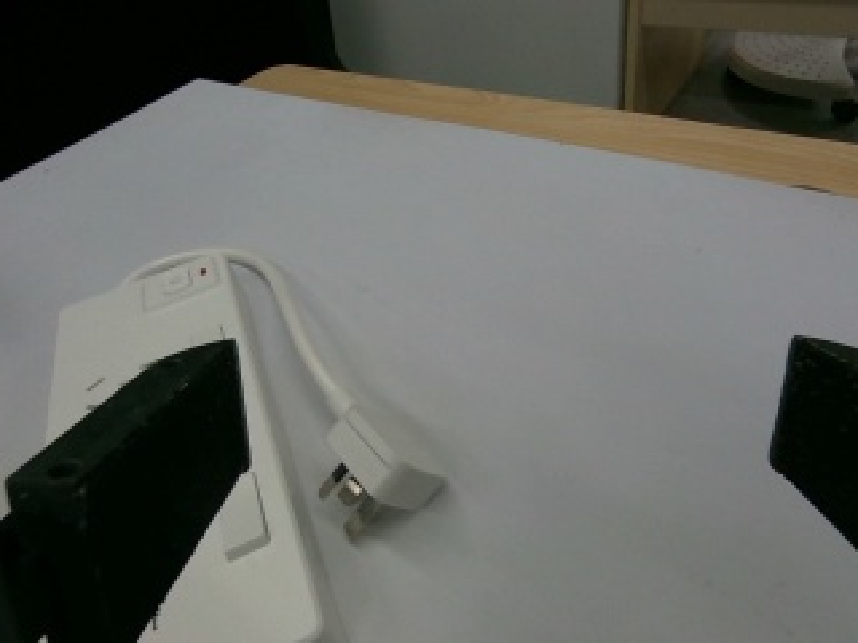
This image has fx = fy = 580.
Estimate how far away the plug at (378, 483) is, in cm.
19.5
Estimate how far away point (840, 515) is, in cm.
8.3
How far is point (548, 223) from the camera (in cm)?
32.4
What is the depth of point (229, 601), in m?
0.170
